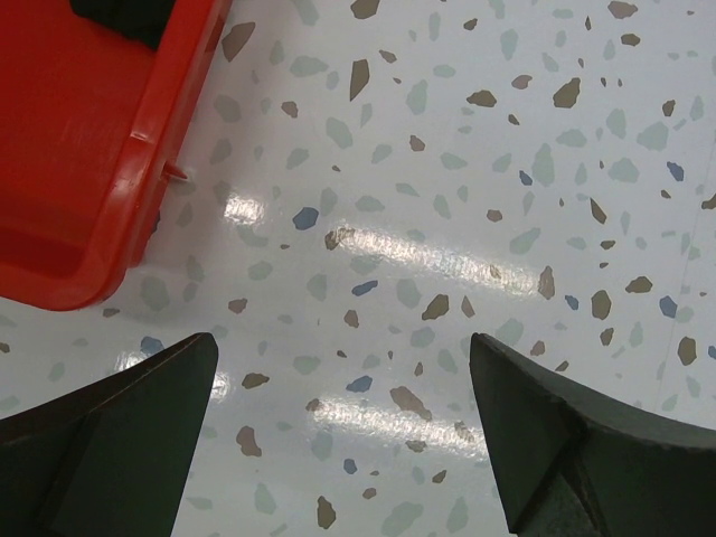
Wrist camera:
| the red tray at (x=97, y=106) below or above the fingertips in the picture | Above. |
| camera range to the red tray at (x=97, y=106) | 0.238 m. |
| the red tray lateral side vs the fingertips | Left. |
